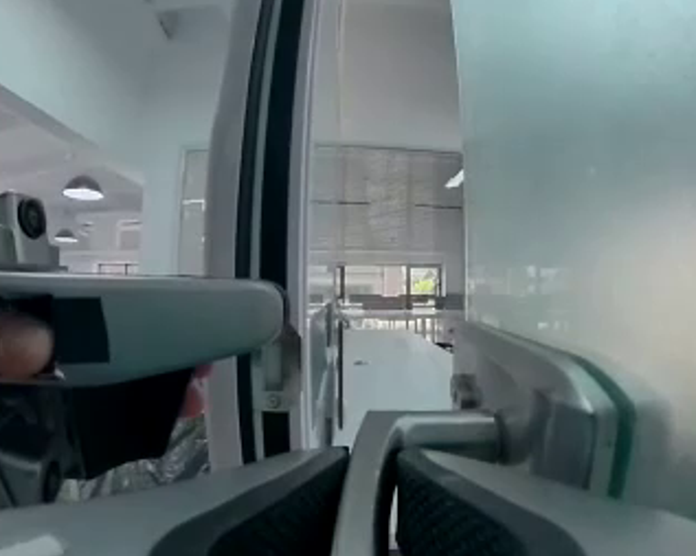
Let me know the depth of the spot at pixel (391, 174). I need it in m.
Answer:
3.30
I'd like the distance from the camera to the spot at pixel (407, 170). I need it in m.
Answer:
3.31
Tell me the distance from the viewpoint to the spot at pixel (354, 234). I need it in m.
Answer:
3.30
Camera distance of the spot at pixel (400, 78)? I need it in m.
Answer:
3.27
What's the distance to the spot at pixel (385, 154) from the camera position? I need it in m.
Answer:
3.28
